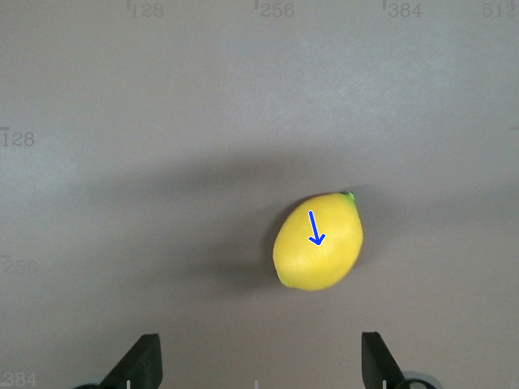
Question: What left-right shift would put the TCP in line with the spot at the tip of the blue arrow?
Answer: Right by 3.5 cm

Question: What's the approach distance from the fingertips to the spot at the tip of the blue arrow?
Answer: 8.3 cm

